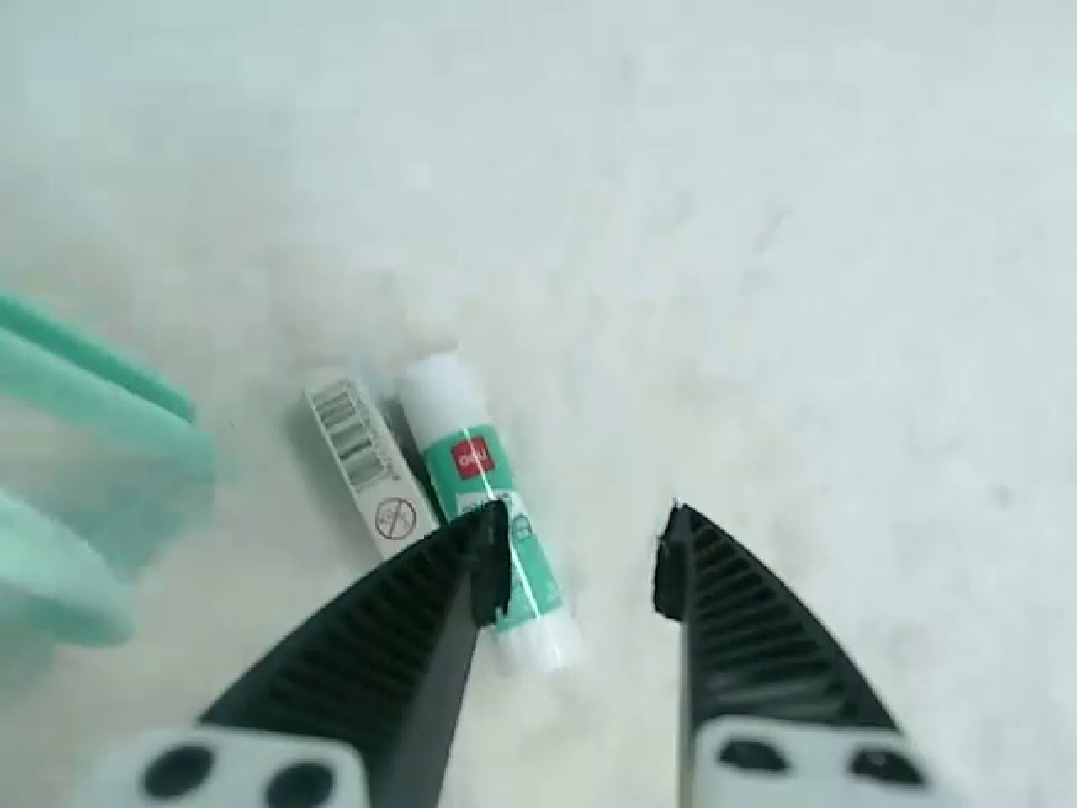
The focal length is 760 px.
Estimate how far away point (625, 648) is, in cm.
19.1
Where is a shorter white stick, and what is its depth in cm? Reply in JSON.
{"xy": [362, 460], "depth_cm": 18.9}
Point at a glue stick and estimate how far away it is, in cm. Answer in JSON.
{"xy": [477, 458], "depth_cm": 18.6}
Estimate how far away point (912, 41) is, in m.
0.23
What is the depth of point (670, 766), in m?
0.18
